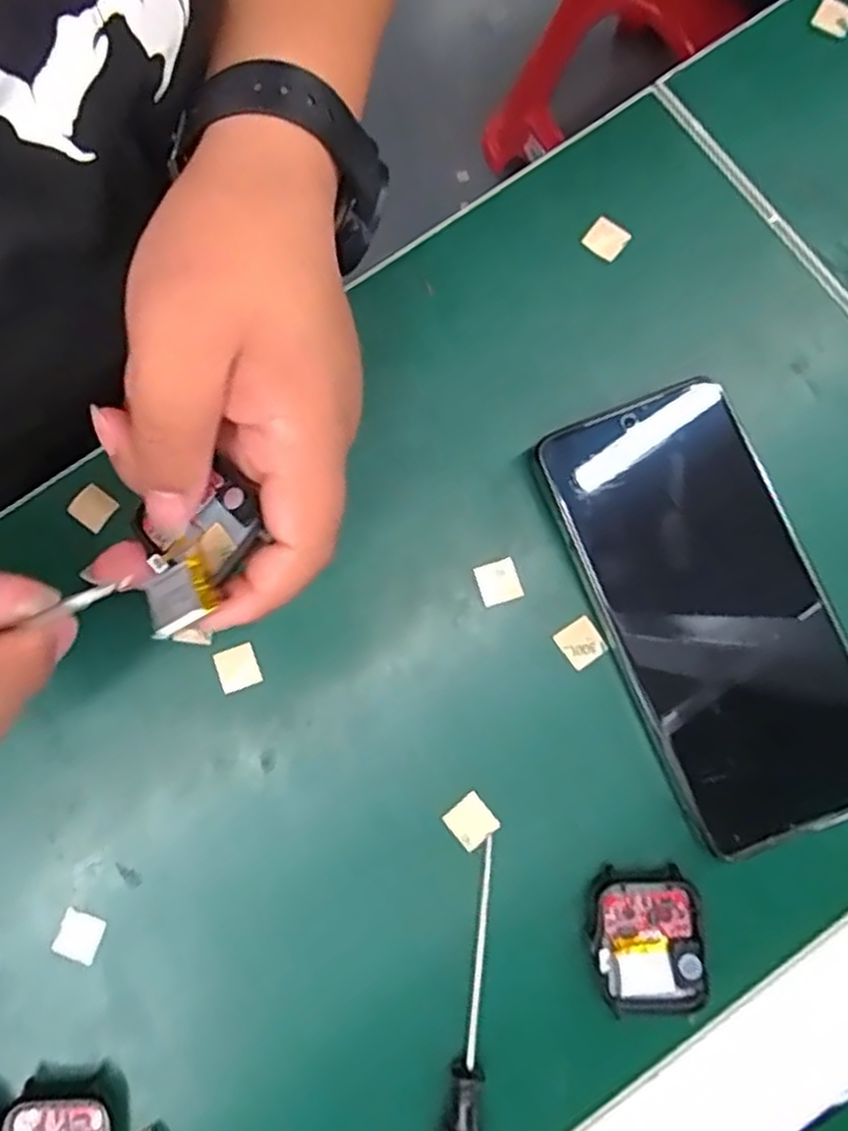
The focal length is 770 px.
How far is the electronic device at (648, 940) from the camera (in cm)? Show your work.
Opposite edges: (652, 871), (652, 1013)
True size ≈ 5.0 cm
Apparent size = 1013 - 871 = 142 px
Distance from the camera = focal length * true size / apparent size = 770 * 5.0 / 142 = 27.1 cm
